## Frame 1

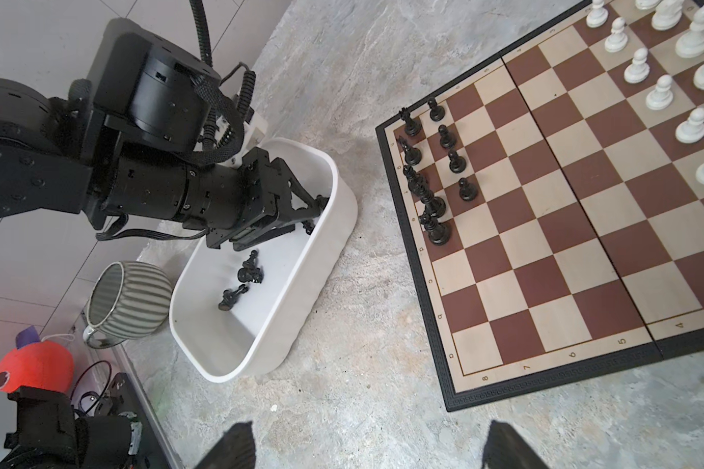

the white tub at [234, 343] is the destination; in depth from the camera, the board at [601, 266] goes farther
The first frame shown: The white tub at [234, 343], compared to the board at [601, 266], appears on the left side in the image.
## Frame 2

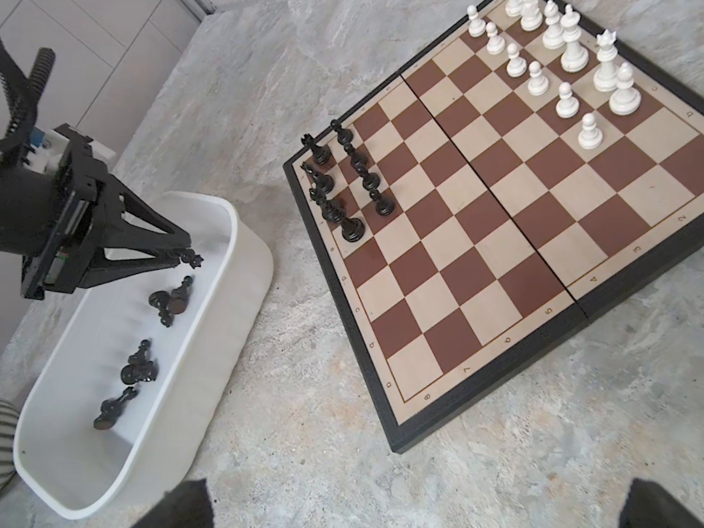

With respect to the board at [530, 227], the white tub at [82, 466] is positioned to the left in the frame.
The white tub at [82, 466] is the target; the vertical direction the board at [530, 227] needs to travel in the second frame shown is down.
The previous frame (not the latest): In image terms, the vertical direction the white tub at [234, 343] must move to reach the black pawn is up.
